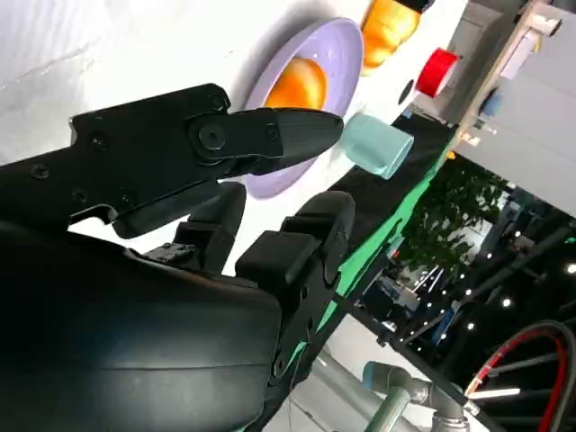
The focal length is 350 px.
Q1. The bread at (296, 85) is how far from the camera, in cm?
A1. 28.0 cm.

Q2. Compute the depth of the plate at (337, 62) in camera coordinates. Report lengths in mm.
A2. 383 mm.

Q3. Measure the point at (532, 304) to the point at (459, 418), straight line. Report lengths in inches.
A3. 152.7 in.

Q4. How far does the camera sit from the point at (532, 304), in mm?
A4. 4542 mm.

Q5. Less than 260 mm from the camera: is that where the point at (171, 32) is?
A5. Yes.

